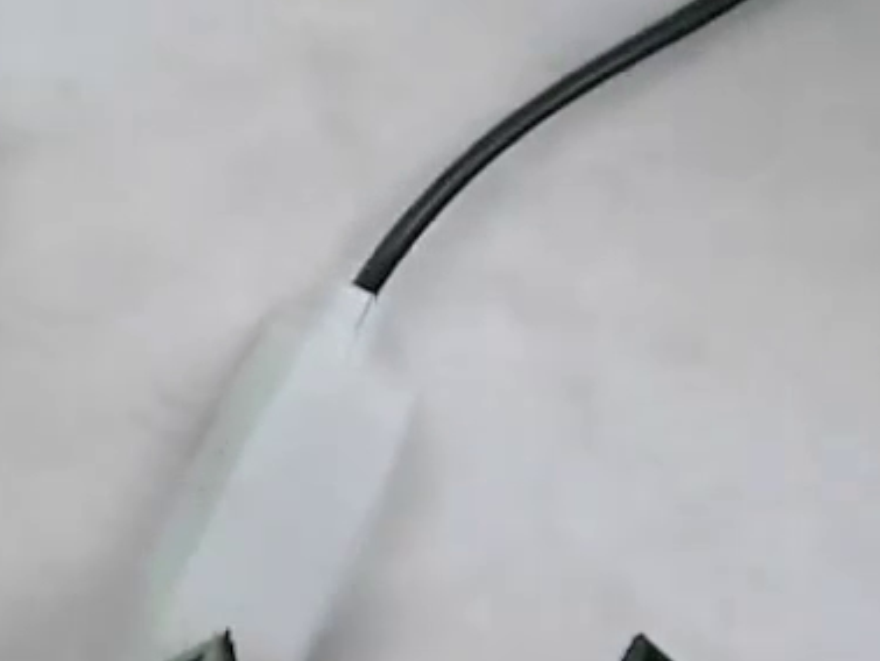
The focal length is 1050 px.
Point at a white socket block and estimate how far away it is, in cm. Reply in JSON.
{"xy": [287, 482], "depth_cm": 17.1}
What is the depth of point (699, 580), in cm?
17.8
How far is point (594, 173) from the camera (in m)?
0.15
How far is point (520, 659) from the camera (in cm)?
18.5
